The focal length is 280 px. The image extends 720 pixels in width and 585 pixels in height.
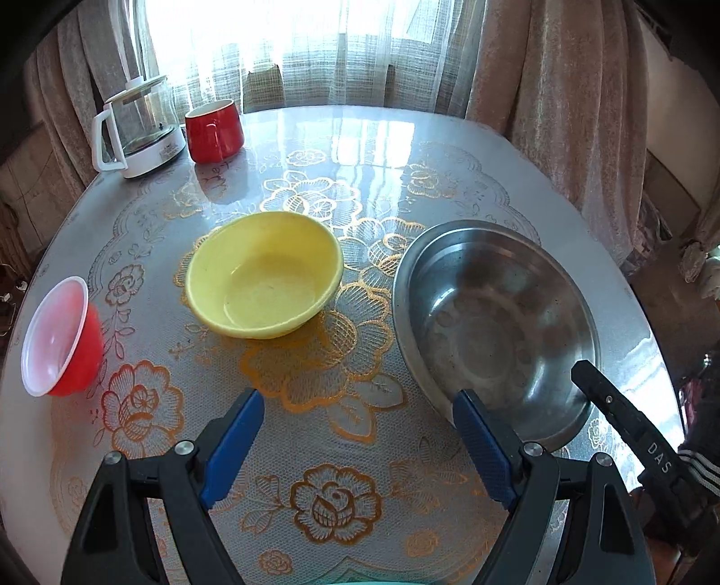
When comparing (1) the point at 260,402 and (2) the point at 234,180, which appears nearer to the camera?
(1) the point at 260,402

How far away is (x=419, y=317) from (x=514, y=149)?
55.9 centimetres

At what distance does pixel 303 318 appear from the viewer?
163mm

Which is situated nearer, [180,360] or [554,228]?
[180,360]

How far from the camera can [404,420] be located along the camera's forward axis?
0.175 meters

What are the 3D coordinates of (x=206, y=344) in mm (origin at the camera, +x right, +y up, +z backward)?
(-117, -24, -190)

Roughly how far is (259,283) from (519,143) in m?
0.865

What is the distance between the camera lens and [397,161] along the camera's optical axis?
355mm

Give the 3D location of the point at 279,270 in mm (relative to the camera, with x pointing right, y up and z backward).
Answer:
(-66, 36, -225)

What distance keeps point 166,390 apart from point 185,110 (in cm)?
87.8

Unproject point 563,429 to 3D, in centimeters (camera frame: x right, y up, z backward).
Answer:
(13.1, -7.3, -12.8)

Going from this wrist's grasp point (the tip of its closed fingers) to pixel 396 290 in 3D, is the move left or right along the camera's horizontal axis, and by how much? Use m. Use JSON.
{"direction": "right", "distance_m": 0.023}

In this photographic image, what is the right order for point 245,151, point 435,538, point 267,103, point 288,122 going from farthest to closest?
1. point 267,103
2. point 288,122
3. point 245,151
4. point 435,538

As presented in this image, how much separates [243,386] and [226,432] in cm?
10.6

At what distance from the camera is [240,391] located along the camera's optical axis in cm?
17.5

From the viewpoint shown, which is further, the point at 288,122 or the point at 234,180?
the point at 288,122

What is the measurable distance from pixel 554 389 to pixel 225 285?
27.5 centimetres

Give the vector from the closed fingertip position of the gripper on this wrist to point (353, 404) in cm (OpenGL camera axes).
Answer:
(-0.3, -2.6, -4.8)

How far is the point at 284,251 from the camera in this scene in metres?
0.226

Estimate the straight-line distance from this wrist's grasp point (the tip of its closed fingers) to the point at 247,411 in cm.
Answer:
5.5

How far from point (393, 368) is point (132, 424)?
0.687ft

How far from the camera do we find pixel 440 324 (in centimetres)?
21.2

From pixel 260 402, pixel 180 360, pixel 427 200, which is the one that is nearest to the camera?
pixel 260 402

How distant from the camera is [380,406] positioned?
0.589 feet

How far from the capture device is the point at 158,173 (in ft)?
1.070

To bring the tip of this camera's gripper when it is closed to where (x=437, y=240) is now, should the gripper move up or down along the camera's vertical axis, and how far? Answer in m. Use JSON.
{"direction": "up", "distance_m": 0.087}

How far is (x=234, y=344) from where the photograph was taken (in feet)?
0.635
